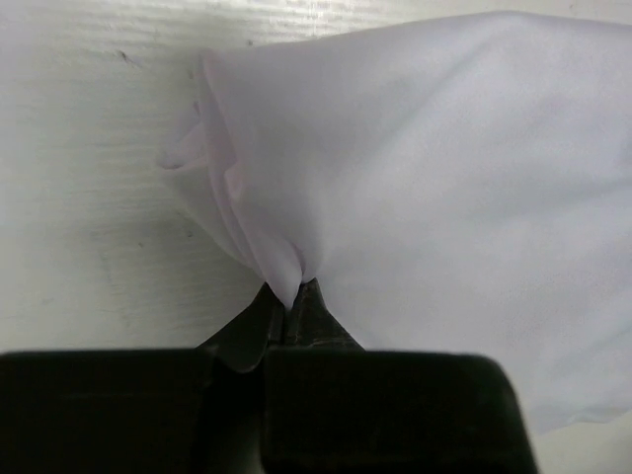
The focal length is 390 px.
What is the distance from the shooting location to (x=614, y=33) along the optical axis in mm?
141

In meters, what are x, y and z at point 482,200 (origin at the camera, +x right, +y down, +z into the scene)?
(0.071, -0.016, 0.157)

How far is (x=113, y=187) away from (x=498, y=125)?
5.56 inches

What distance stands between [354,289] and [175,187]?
7.8cm

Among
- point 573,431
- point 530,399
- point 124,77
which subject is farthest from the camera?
point 573,431

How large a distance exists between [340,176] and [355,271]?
0.128ft

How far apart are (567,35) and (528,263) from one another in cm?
9.5

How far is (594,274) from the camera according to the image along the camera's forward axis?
7.53 inches

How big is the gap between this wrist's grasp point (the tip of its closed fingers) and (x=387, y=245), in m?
0.039

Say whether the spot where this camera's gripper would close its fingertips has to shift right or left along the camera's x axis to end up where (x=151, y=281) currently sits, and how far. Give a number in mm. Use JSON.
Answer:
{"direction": "left", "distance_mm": 56}

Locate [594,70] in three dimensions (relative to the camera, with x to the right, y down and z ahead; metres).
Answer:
(0.107, -0.064, 0.144)

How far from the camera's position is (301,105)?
0.123 meters

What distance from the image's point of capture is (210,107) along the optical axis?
0.400ft

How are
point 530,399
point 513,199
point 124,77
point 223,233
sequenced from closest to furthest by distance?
1. point 124,77
2. point 223,233
3. point 513,199
4. point 530,399

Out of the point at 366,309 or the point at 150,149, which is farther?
the point at 366,309

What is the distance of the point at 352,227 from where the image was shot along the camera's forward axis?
0.468ft

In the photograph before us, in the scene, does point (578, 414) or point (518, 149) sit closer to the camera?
point (518, 149)

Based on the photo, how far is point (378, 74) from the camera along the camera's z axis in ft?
0.404

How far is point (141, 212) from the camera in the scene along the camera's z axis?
139 millimetres

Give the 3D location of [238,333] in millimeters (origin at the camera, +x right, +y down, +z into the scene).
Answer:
(-16, 21, 89)

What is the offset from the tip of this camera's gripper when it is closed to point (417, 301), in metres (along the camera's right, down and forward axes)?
(0.053, 0.010, 0.019)

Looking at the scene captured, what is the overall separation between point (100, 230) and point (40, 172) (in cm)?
2.6

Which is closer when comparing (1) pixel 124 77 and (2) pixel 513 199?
(1) pixel 124 77

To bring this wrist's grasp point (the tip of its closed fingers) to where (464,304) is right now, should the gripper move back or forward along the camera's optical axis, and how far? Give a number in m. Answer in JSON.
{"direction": "forward", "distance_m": 0.028}

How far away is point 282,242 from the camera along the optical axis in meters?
0.129

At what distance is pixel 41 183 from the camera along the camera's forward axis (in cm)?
12.8

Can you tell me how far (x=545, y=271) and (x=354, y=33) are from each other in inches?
5.59
